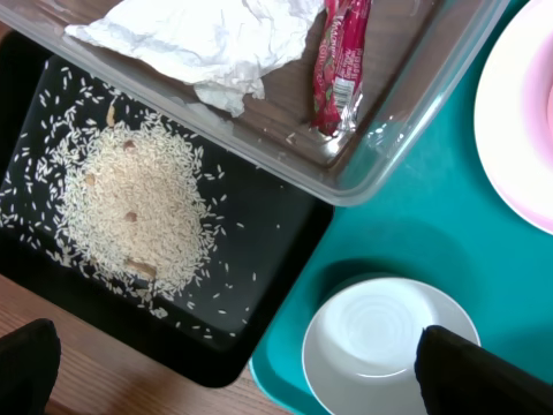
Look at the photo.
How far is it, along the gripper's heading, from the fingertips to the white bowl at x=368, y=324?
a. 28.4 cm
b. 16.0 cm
b

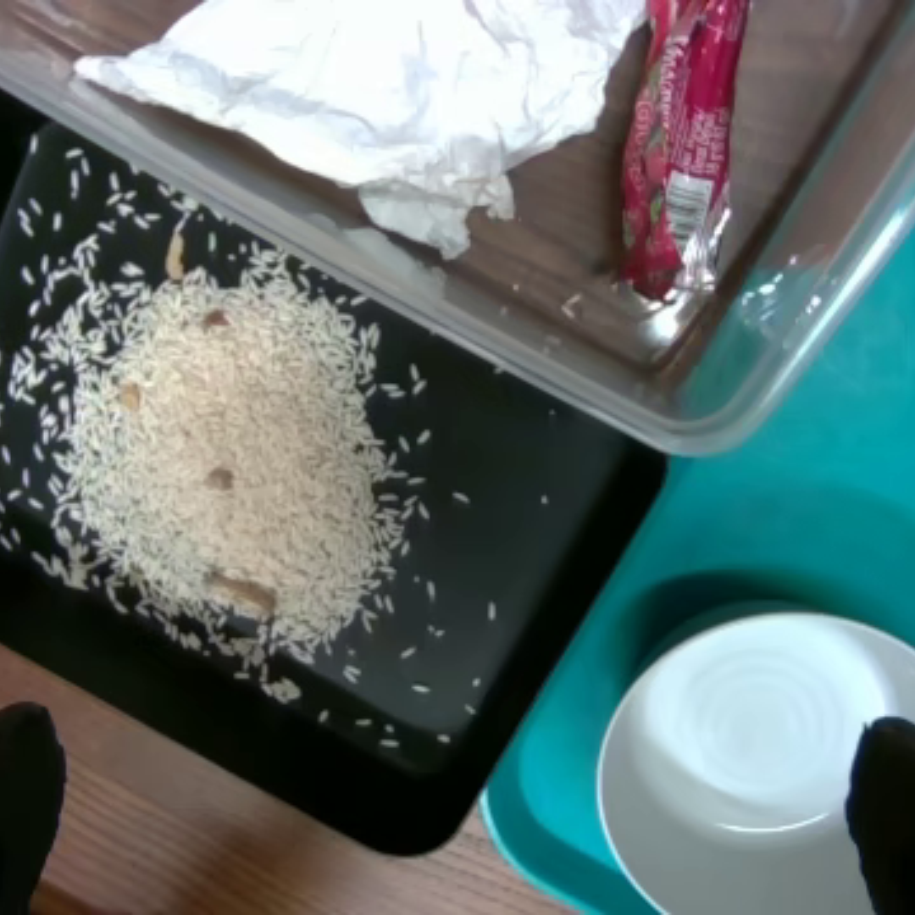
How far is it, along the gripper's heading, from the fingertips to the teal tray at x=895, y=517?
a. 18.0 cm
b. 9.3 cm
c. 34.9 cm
a

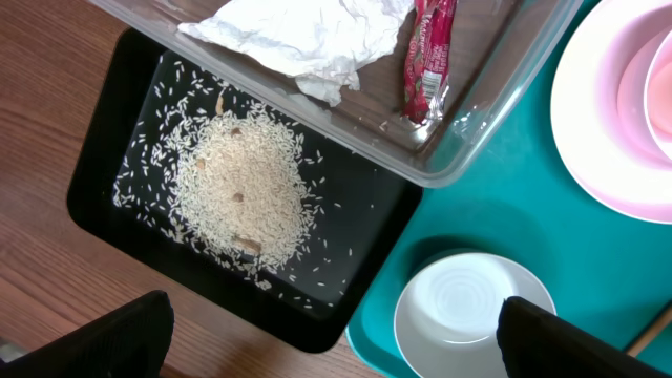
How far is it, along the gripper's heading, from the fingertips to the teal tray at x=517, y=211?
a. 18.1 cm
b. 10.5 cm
a

